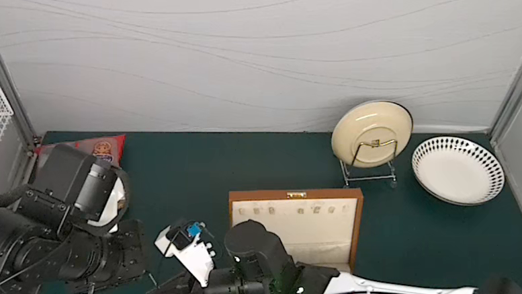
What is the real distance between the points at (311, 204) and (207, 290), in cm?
27.8
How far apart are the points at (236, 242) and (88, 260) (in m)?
0.203
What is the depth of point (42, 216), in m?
0.442
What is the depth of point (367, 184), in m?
1.113
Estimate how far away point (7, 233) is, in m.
0.383
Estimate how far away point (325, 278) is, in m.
0.633
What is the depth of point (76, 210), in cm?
45.6
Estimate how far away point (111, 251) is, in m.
0.517
